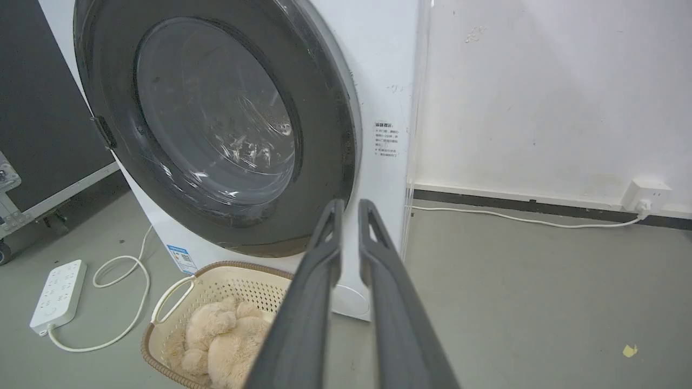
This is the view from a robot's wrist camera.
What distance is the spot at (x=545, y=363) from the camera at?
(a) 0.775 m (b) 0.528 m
(b)
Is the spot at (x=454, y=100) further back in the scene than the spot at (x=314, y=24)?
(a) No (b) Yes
(b)
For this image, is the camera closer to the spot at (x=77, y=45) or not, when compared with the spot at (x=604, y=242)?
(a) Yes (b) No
(a)
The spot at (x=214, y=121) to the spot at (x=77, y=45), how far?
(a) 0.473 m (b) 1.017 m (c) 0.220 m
(c)
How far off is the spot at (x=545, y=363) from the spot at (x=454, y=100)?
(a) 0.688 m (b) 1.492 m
(a)
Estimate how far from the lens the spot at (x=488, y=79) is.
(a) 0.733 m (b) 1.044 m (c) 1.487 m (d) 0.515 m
(a)
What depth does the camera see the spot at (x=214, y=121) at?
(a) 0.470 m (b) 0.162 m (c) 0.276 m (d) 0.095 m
(a)
